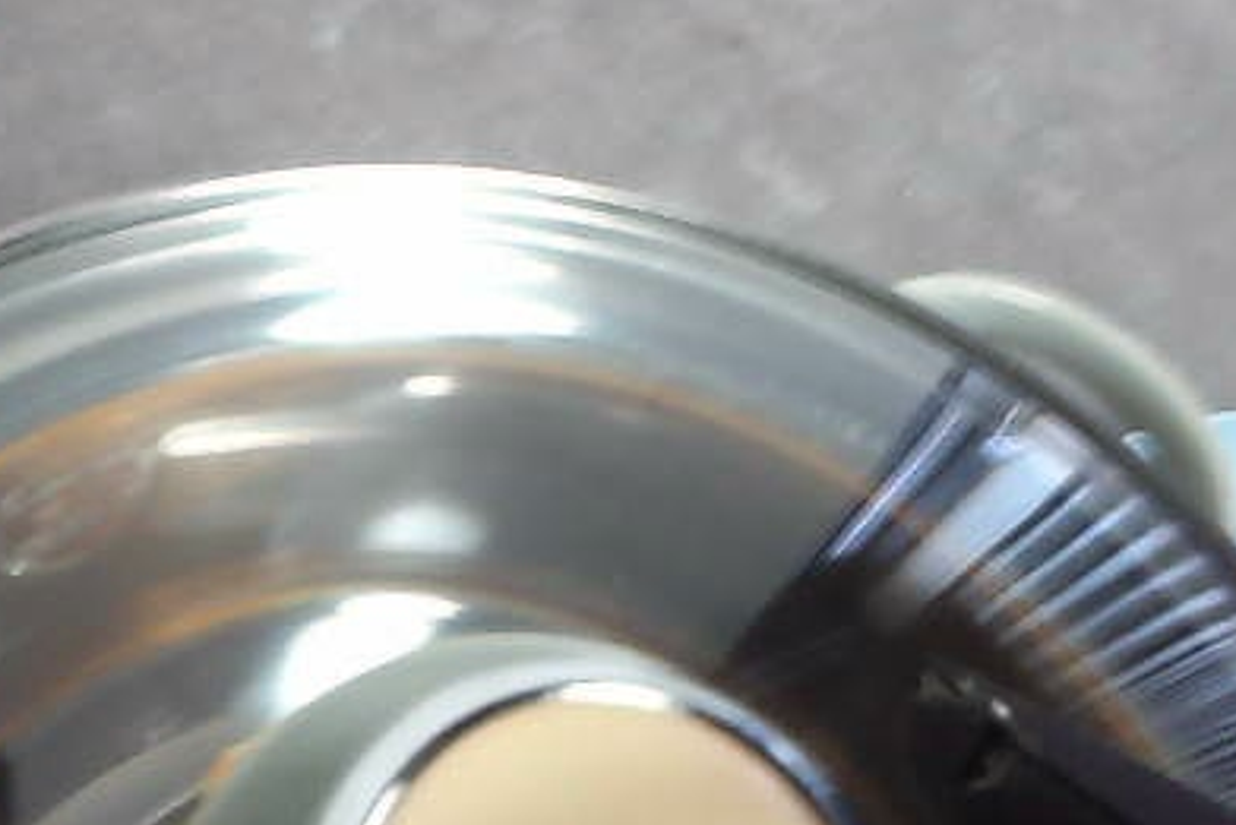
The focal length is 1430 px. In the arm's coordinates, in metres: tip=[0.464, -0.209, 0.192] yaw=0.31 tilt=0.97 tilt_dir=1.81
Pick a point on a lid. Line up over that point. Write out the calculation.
Lid: pixel (169, 463)
Where the gripper would land: (434, 715)
Error right in the picture: about -0.033 m
Error up in the picture: about 0.056 m
Picture right, in the arm's axes = (cos(yaw), sin(yaw)) = (cos(0.31), sin(0.31)) = (0.952, 0.305)
Picture up, in the arm's axes = (-sin(yaw), cos(yaw)) = (-0.305, 0.952)
Move = error right * picture right + error up * picture up = -0.033 * (0.952, 0.305) + 0.056 * (-0.305, 0.952) = (-0.048, 0.043) m
Target = tip + move = (0.464, -0.209) + (-0.048, 0.043) = (0.416, -0.166) m
Distance to move = sqrt((-0.048)^2 + 0.043^2) = 0.064 m
Lined up to begin with (within 0.02 m)? 0.064 >= 0.02, so no
